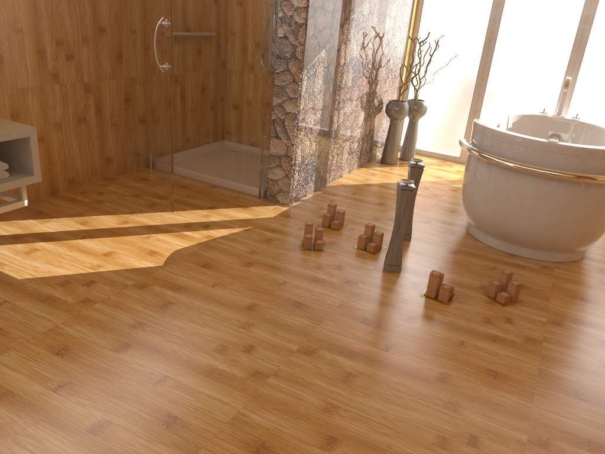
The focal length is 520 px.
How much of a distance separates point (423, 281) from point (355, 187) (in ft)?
4.72

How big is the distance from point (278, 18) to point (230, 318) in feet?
5.97

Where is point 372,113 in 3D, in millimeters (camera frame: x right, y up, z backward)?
(577, 937, -4315)

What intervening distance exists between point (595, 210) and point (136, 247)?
7.82 ft

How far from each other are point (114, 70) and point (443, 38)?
286cm

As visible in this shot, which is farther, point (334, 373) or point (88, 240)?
point (88, 240)

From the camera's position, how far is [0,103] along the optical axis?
2.79 m

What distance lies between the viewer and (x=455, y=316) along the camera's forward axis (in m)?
2.33

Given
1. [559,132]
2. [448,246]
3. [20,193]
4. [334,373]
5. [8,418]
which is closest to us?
[8,418]

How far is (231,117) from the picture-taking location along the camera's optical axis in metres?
4.61

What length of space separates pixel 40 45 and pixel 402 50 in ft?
9.61

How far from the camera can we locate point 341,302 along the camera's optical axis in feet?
7.71

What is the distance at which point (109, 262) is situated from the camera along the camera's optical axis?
98.4 inches

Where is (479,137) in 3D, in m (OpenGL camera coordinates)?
(0.99, 0.50, -2.92)

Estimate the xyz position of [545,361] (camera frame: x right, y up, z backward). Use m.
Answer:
(0.96, -0.53, -2.07)

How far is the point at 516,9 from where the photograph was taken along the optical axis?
434cm

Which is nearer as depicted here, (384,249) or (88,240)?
(88,240)

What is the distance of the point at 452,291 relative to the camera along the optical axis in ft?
8.15

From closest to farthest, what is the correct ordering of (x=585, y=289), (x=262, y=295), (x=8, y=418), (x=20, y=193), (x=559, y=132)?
(x=8, y=418) → (x=262, y=295) → (x=20, y=193) → (x=585, y=289) → (x=559, y=132)

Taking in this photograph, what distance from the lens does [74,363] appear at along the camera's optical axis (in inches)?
71.1

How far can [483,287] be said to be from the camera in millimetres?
2607

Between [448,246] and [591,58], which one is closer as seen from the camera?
[448,246]

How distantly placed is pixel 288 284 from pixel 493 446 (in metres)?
1.14
